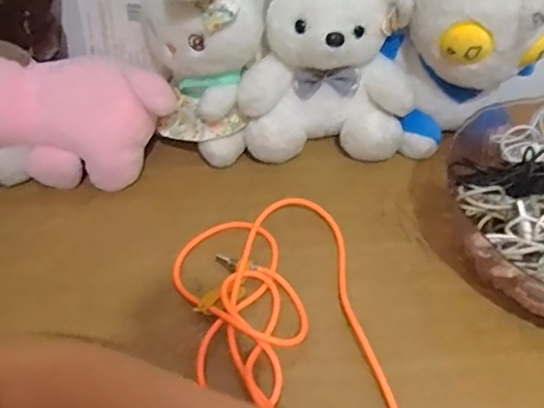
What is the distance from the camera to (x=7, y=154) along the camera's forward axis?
0.518m

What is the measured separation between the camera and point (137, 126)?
0.510 m

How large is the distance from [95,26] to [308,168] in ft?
0.932

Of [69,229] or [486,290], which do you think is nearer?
[486,290]

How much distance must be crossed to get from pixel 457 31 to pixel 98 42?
1.263ft

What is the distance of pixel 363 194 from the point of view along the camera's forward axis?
0.556m

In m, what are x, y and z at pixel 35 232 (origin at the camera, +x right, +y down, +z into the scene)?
(-0.238, 0.027, 0.530)

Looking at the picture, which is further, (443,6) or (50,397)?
(443,6)

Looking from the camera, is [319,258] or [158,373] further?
[319,258]

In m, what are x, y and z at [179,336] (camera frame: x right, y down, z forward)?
(-0.078, 0.111, 0.456)

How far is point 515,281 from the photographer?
1.401ft

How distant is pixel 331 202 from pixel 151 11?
264 mm

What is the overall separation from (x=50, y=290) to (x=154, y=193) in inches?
5.36

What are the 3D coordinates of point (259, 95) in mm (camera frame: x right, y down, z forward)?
(-12, -111, 521)

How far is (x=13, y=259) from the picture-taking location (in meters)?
0.512

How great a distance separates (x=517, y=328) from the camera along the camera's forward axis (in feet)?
1.489

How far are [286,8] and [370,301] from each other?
0.945 ft

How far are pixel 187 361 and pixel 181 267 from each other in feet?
0.286

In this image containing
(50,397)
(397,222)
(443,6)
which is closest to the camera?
(50,397)

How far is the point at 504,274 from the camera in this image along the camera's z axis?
0.423 meters

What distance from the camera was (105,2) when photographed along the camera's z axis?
51.8 cm

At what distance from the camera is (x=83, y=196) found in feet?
1.820

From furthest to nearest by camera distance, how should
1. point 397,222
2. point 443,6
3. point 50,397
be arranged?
point 397,222 > point 443,6 > point 50,397
